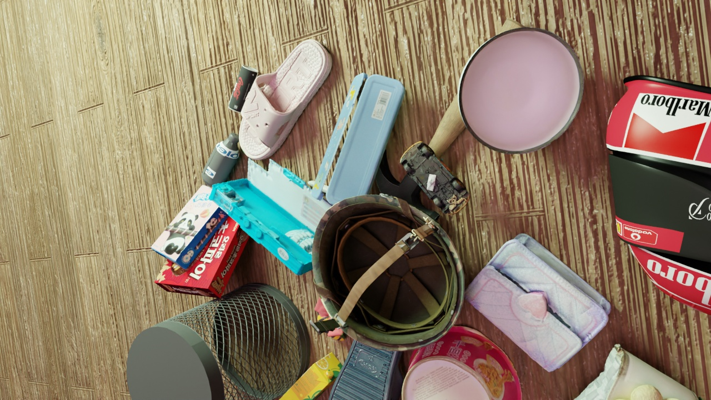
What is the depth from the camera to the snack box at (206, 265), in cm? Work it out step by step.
Edge pixels: (168, 291), (248, 235)
Real size across the line of sight ≈ 17.9 cm
Apparent size = √((248 − 168)² + (291 − 235)²) = 98 px
Focal length ≈ 510 px
Depth = focal length × real size ÷ apparent size = 510 × 17.9 ÷ 98 = 93.2 cm
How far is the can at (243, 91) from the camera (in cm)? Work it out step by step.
Edge pixels: (250, 67), (231, 110)
Real size across the line of sight ≈ 8.5 cm
Apparent size = √((250 − 231)² + (110 − 67)²) = 47 px
Depth = focal length × real size ÷ apparent size = 510 × 8.5 ÷ 47 = 92.2 cm
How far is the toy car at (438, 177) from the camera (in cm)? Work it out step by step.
Edge pixels: (407, 148), (462, 208)
Real size across the line of sight ≈ 11.4 cm
Apparent size = √((462 − 407)² + (208 − 148)²) = 81 px
Depth = focal length × real size ÷ apparent size = 510 × 11.4 ÷ 81 = 71.8 cm
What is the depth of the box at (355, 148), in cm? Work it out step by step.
Edge pixels: (380, 75), (332, 204)
Real size across the line of sight ≈ 21.0 cm
Apparent size = √((380 − 332)² + (204 − 75)²) = 138 px
Depth = focal length × real size ÷ apparent size = 510 × 21.0 ÷ 138 = 77.6 cm
